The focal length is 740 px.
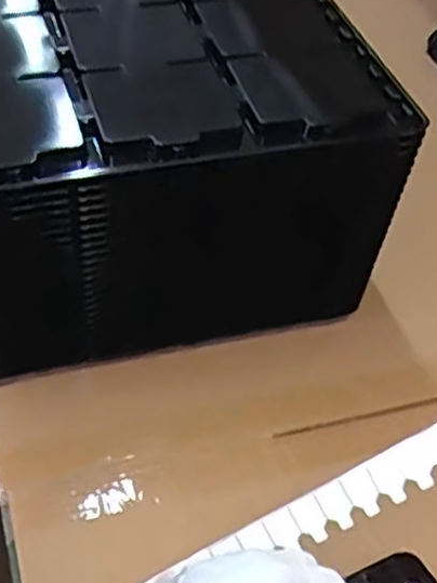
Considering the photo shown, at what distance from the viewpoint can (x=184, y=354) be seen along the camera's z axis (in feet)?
2.001

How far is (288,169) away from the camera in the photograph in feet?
1.683

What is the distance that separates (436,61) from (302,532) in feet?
2.178

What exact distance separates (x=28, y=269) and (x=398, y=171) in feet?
0.876

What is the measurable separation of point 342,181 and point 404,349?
18.2 cm

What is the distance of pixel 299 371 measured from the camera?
620 mm

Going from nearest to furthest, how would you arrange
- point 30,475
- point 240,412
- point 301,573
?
point 301,573 → point 30,475 → point 240,412

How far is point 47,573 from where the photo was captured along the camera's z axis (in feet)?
1.589

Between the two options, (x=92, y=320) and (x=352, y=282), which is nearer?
(x=92, y=320)

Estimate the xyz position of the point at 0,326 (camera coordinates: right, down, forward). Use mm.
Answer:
(-160, 25, 535)

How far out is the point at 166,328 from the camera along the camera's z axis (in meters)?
0.591

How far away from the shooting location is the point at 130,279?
0.541 meters

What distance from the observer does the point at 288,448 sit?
56.9 cm

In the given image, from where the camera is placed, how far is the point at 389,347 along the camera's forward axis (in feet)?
2.112

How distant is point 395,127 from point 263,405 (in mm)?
229

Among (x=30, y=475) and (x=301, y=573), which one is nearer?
(x=301, y=573)

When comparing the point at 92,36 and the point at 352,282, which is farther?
the point at 352,282

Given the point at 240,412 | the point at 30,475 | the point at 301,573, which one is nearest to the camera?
the point at 301,573

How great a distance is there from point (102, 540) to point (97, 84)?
1.035 feet

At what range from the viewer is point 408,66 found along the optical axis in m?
0.882

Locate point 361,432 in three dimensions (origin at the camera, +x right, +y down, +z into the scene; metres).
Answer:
(0.112, 0.111, 0.586)

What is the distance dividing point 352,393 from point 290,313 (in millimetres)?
82

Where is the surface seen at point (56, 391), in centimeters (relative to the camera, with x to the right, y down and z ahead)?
(-12.7, 7.8, 57.4)
